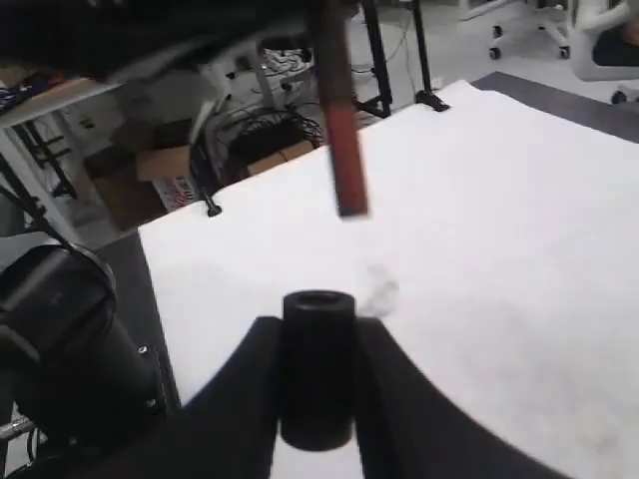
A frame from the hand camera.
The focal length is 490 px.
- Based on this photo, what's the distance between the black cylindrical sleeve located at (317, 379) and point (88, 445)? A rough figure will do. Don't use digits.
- forty centimetres
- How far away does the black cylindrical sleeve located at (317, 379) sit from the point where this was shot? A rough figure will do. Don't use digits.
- eleven centimetres
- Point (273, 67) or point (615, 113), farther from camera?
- point (273, 67)
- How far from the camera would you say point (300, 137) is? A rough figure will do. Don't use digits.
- two hundred twenty-four centimetres
